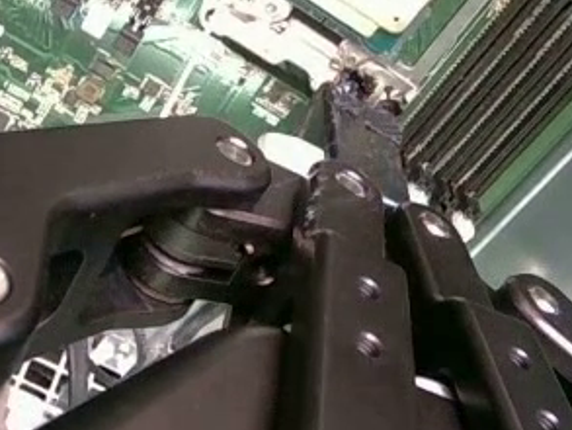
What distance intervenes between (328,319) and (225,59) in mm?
172

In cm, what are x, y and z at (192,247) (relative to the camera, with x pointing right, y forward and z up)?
(-1.3, 11.2, -0.5)

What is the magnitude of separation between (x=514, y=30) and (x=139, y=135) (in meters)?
0.162

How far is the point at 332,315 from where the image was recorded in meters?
0.087

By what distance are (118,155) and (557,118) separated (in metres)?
0.190

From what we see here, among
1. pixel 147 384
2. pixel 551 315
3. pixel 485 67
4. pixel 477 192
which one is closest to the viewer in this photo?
pixel 147 384

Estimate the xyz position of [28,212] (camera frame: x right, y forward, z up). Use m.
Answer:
(-0.027, 0.081, 0.000)

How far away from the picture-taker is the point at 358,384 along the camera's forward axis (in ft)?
0.256

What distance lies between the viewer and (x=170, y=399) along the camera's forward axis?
0.244 feet

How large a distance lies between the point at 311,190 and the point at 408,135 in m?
0.138

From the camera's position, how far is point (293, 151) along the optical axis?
14.3 centimetres

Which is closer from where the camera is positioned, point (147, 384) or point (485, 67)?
point (147, 384)

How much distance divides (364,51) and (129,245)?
146mm

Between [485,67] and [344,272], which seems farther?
[485,67]

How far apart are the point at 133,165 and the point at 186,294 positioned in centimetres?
2.2

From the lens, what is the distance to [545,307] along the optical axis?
11.9 cm

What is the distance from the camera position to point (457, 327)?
101 millimetres

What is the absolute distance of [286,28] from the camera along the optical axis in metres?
0.232

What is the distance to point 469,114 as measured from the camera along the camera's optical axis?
0.821 feet

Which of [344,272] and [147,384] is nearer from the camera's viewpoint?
[147,384]

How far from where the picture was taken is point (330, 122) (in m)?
0.152

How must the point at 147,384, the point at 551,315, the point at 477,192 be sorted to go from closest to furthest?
1. the point at 147,384
2. the point at 551,315
3. the point at 477,192

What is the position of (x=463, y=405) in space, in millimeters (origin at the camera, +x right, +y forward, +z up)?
(21, 93, -23)
